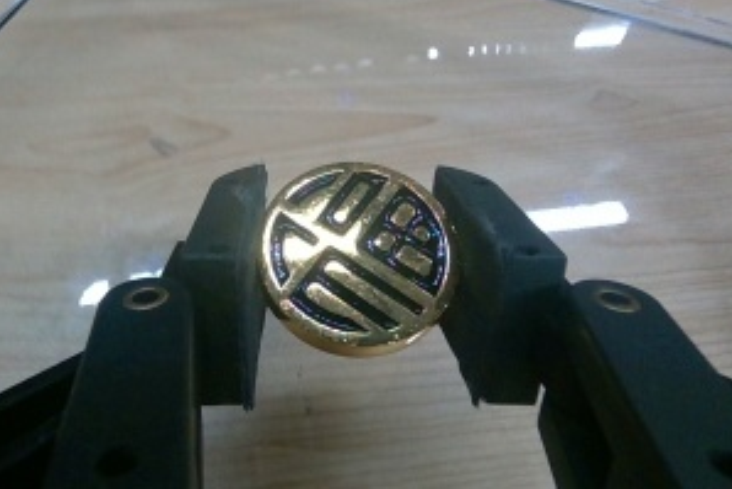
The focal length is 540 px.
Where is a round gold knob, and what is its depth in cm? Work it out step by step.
Position in the image: (357, 261)
Edge pixels: (261, 259), (453, 259)
Size in pixels = 453 − 261 = 192 px
Real size ≈ 3.1 cm
Depth = focal length × real size / size in pixels = 540 × 3.1 / 192 = 8.7 cm
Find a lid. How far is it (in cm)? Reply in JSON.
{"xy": [148, 84], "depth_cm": 18.7}
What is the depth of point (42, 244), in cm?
14.7
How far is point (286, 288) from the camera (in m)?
0.09
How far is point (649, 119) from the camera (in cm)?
19.9
